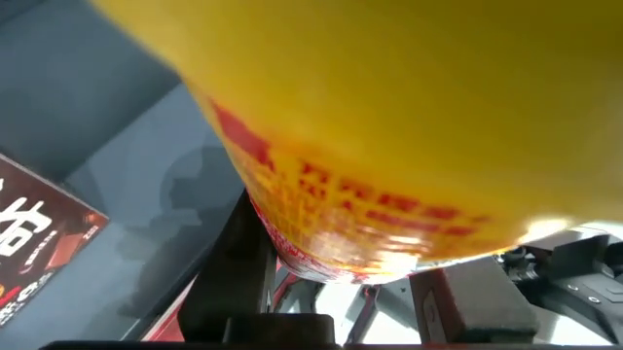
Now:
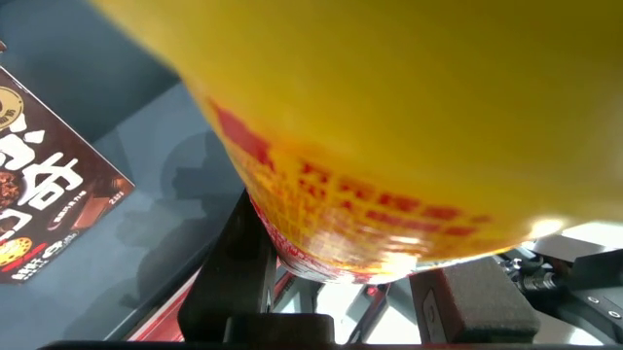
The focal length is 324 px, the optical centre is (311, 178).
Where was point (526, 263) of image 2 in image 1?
[509, 256]
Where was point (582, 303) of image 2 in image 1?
[563, 291]
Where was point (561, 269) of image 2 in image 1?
[542, 259]
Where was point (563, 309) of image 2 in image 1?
[546, 298]
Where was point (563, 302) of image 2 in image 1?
[545, 291]
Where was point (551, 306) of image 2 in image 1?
[535, 296]
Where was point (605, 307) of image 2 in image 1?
[585, 293]
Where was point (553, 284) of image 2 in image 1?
[536, 274]
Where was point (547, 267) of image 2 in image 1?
[529, 258]
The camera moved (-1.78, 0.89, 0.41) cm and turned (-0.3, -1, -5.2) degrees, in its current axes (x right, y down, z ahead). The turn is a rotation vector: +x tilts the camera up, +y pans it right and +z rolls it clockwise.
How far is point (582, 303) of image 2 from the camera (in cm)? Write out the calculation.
Same point in image 1: (563, 291)
Lens distortion: small
Without the rotation = (563, 291) rotated by (0.3, 1, 5.2) degrees = (560, 313)
Disparity in x = 560 - 582 = -22 px
Pixels from centre = 560 - 311 = 249 px
Depth = (focal length * move right - pixels from centre * move ahead) / disparity = (324 * (-1.78) - 249 * 0.41) / (-22) = (-576.72 - 102.09) / (-22) = -678.81 / (-22) = 30.9 cm
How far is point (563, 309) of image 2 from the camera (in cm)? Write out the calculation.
Same point in image 1: (546, 298)
Lens distortion: small
Without the rotation = (546, 298) rotated by (0.3, 1, 5.2) degrees = (542, 319)
Disparity in x = 542 - 563 = -21 px
Pixels from centre = 542 - 311 = 231 px
Depth = (focal length * move right - pixels from centre * move ahead) / disparity = (324 * (-1.78) - 231 * 0.41) / (-21) = (-576.72 - 94.71) / (-21) = -671.43 / (-21) = 32.0 cm
